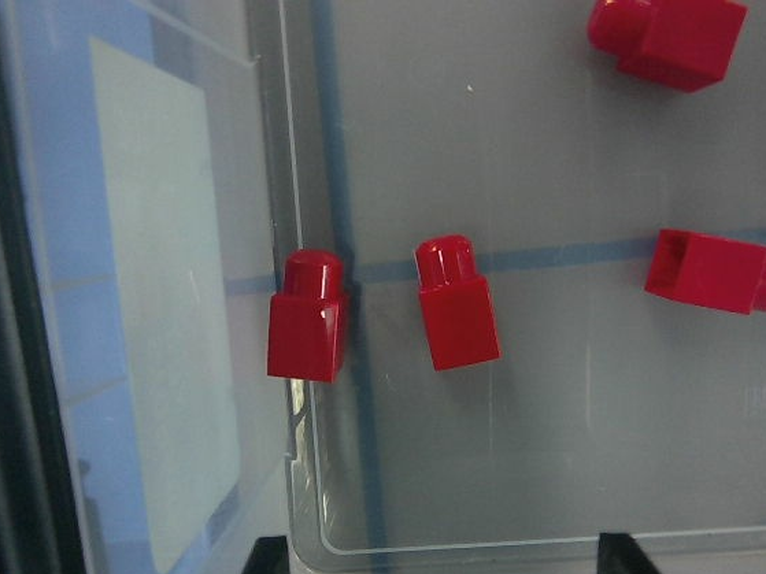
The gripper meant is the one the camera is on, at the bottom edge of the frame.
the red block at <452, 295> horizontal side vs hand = right
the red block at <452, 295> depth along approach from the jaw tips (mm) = 124
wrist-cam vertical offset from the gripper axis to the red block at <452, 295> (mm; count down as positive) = -60
